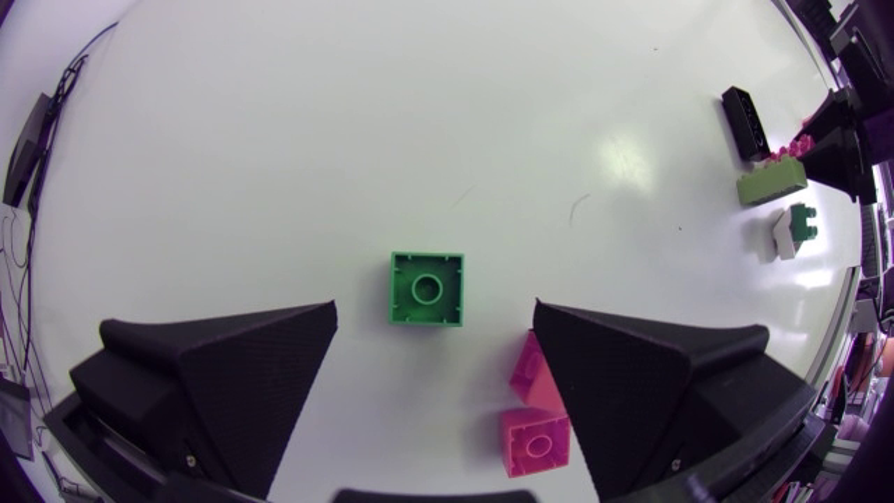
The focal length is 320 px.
The width of the small green square brick at x=426, y=273 is 31 millimeters.
